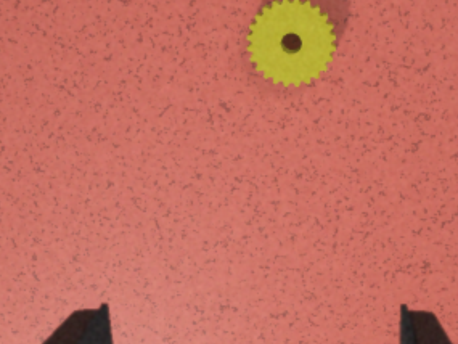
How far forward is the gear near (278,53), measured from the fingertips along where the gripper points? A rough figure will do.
22 cm.
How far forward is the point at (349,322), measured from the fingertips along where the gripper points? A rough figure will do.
23 cm.
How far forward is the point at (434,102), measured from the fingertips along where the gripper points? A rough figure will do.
24 cm.
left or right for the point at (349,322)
Right.
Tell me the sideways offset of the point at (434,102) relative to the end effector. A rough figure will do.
Right: 6 cm.
